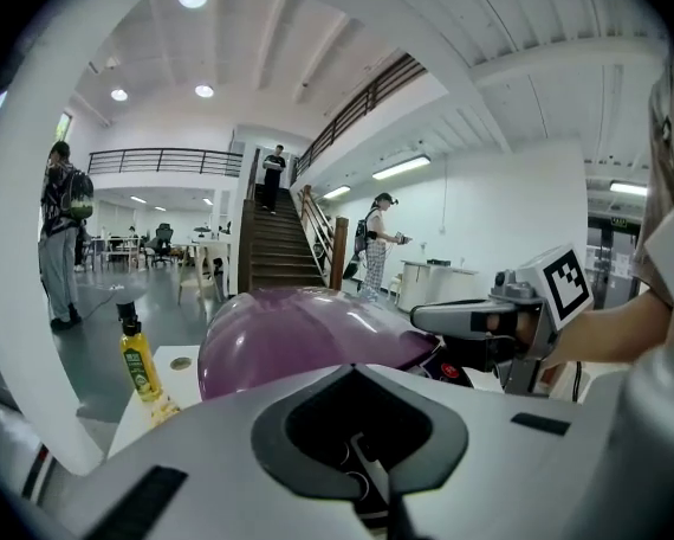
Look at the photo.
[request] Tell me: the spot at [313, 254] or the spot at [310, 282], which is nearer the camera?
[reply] The spot at [310, 282].
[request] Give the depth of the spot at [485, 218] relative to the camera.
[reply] 6.3 feet.
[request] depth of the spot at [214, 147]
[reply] 15.8 feet.
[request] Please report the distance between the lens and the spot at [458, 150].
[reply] 7.1 feet.
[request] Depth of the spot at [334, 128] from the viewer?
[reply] 10.8 feet.
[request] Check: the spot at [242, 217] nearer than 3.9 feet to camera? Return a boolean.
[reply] False
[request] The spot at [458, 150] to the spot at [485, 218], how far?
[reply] 4.0 feet.
